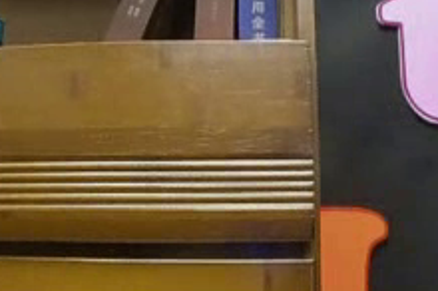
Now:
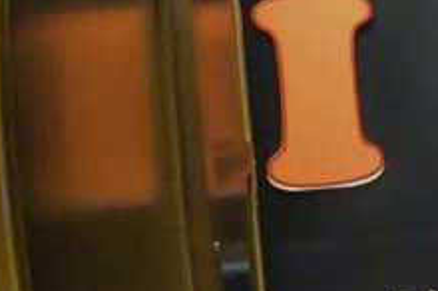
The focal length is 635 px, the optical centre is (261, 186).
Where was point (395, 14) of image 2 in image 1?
[410, 231]
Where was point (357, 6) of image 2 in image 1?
[376, 225]
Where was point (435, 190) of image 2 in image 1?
out of view
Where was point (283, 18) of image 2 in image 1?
hidden
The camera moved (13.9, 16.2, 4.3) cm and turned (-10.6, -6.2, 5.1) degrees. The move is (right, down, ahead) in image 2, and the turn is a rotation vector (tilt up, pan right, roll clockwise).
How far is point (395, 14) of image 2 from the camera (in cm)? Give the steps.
Match in image 1: (410, 231)
Lens distortion: too large to triangulate
Depth by eye ≈ 91.0 cm
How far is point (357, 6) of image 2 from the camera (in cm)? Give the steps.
Match in image 1: (376, 225)
Lens distortion: too large to triangulate
Depth by eye ≈ 90.3 cm
